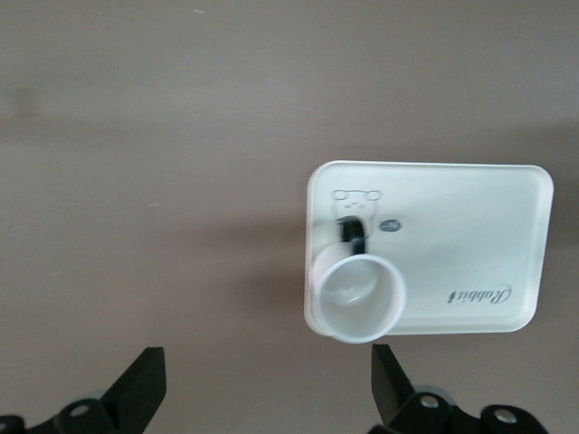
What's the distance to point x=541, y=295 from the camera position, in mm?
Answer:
471
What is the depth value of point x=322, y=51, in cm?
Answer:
39.9
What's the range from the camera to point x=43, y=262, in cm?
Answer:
41.5
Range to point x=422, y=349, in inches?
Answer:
18.5
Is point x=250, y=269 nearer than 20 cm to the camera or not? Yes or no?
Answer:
No
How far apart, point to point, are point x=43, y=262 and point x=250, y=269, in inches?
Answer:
9.7
